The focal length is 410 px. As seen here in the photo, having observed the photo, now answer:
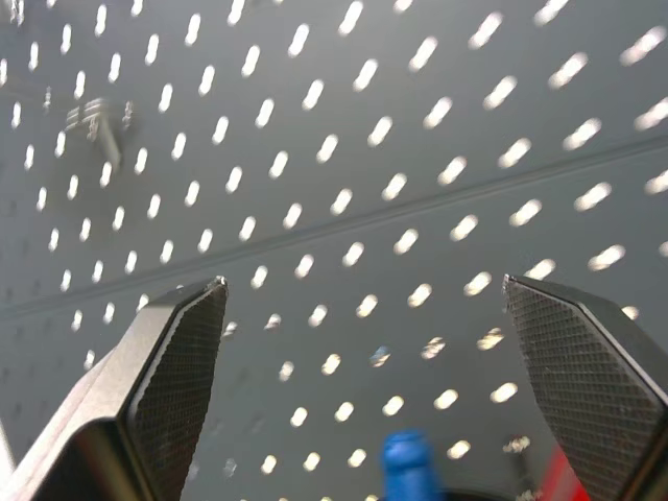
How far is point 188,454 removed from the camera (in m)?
0.07

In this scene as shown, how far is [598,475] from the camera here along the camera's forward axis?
6.9 cm

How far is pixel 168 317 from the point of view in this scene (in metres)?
0.07

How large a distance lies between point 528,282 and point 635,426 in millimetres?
38

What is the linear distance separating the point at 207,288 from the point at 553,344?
7.3 centimetres

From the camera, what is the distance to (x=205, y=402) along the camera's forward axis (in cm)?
8.4

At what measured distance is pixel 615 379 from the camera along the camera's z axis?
0.07 m

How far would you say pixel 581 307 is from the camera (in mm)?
75

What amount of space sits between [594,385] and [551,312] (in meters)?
0.02

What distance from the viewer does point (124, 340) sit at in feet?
0.22

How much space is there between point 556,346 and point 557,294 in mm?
10

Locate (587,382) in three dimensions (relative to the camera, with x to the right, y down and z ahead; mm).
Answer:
(44, 23, 72)

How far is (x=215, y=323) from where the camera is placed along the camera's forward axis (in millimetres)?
93

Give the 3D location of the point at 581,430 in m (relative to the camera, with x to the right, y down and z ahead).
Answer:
(0.045, 0.033, 0.074)

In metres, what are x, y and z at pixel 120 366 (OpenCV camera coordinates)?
(-0.033, 0.018, 0.063)

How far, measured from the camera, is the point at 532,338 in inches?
3.60

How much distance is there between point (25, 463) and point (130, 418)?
13mm
